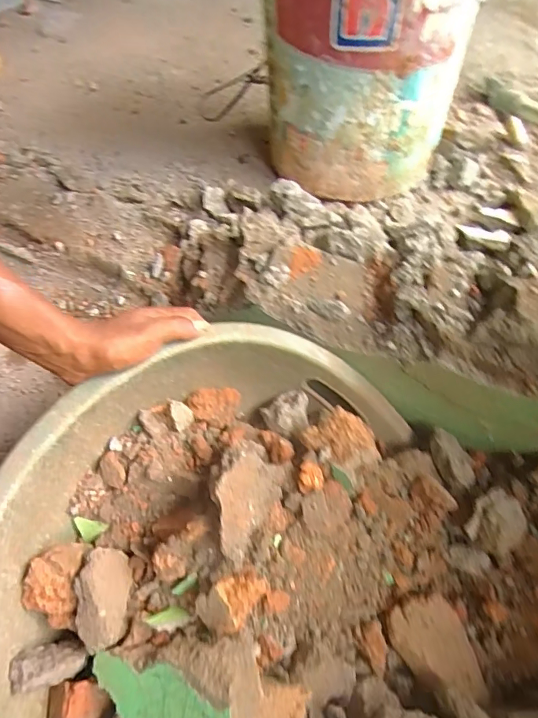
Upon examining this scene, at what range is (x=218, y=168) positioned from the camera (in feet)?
2.623

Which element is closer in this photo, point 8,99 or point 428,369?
point 428,369

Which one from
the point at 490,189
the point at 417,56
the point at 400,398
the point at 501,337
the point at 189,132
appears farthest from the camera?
the point at 189,132

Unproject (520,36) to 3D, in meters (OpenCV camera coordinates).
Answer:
(0.609, -0.779, 1.121)

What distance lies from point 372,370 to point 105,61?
0.960 metres

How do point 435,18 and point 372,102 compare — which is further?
point 372,102

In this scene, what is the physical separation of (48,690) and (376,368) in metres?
0.411

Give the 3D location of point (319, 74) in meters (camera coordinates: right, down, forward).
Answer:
(0.063, -0.360, 0.587)

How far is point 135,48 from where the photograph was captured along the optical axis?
3.346 ft

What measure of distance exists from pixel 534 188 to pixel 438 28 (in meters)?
0.311

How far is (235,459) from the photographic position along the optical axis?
1.289ft

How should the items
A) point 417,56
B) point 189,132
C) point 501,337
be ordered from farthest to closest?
point 189,132, point 417,56, point 501,337

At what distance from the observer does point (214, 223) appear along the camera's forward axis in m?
0.659

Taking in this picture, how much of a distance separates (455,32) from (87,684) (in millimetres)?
789

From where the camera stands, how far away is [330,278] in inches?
20.87

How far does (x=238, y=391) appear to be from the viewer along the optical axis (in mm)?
524

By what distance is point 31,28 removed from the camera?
1.104 metres

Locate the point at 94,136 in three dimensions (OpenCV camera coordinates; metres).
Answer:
(-0.329, -0.417, 0.872)

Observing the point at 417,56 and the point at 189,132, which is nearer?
the point at 417,56

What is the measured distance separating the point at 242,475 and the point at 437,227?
0.421 m

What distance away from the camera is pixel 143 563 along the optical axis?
1.429ft

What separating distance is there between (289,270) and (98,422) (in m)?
0.255

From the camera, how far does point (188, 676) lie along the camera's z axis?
1.111 ft
